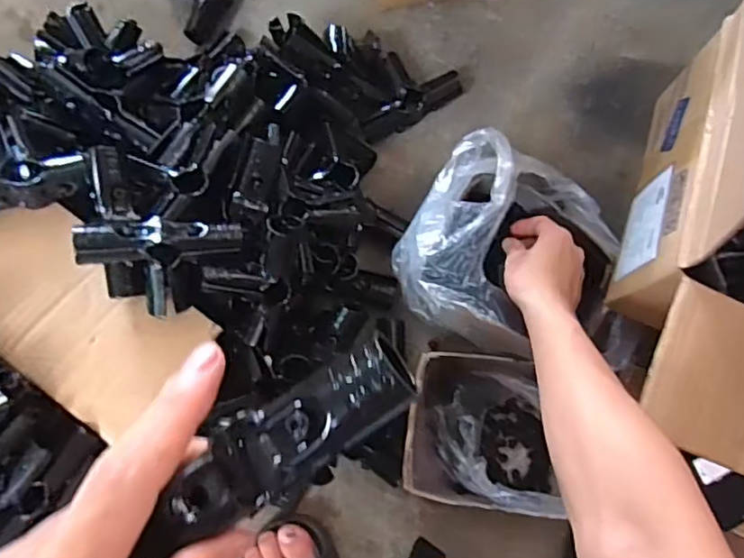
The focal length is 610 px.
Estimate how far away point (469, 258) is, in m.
0.59
